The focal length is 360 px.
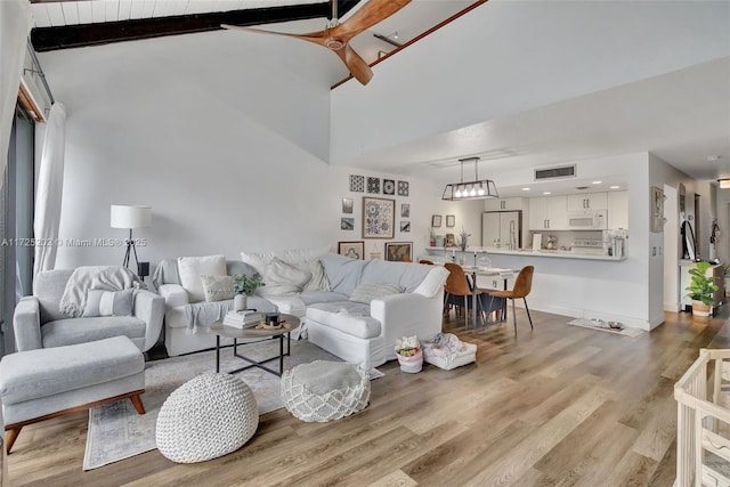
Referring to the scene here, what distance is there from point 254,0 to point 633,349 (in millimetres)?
5872

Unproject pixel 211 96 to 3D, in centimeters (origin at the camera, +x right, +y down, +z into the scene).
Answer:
(-199, -191, 466)

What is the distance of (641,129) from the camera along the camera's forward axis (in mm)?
3697

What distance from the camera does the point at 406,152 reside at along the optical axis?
4848 mm

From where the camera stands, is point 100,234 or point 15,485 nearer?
point 15,485

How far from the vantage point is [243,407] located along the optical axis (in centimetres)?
209

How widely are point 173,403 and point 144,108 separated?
363 centimetres

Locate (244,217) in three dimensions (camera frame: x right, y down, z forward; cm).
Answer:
(-166, -36, 495)

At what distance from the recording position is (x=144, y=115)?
13.8 feet

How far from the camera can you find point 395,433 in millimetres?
2227

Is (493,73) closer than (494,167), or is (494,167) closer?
(493,73)

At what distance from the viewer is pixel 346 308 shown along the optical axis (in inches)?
151

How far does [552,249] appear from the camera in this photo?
764cm

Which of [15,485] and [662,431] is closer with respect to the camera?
[15,485]

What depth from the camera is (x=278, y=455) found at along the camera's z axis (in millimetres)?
2008

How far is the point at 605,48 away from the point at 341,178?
3.98 meters

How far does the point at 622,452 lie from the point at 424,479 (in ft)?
3.94

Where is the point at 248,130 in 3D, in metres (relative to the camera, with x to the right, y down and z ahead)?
(-1.62, -1.56, 4.96)

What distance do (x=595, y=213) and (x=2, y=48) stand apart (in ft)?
26.0

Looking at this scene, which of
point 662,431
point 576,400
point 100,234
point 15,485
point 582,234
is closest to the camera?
point 15,485

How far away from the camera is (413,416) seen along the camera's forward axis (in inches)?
96.0

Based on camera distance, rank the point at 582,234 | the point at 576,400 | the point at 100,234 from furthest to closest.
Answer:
the point at 582,234
the point at 100,234
the point at 576,400

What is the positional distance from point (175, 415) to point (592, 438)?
8.07ft
